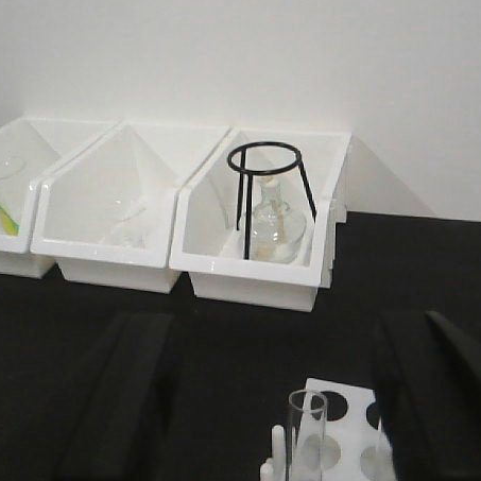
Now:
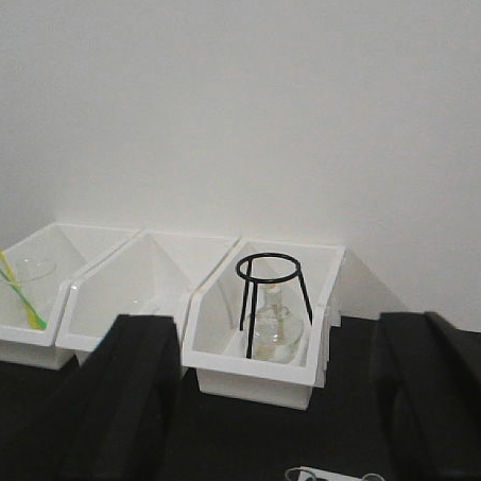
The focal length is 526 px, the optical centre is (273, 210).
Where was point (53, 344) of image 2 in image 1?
[28, 251]
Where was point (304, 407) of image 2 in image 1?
[309, 309]
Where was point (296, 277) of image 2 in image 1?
[297, 168]
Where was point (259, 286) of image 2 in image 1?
[255, 179]
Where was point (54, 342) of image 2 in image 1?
[29, 248]
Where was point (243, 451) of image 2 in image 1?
[244, 358]
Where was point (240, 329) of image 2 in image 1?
[236, 229]
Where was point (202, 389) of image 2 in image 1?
[197, 293]
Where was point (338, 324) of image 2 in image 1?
[344, 220]
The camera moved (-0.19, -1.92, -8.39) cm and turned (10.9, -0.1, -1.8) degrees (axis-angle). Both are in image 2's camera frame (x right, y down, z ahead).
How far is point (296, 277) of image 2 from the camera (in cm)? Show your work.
Same point in image 1: (297, 168)
Lens distortion: small
With the camera's turn undone = (297, 168) rotated by (-10.9, 0.1, 1.8) degrees = (298, 269)
Parallax in y = 269 - 277 = -8 px, too small to triangulate
Depth ~ 66.0 cm
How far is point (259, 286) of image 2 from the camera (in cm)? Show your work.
Same point in image 1: (255, 179)
Lens distortion: small
With the camera's turn undone = (255, 179) rotated by (-10.9, 0.1, 1.8) degrees = (255, 279)
Parallax in y = 279 - 286 = -7 px, too small to triangulate
Depth ~ 65.0 cm
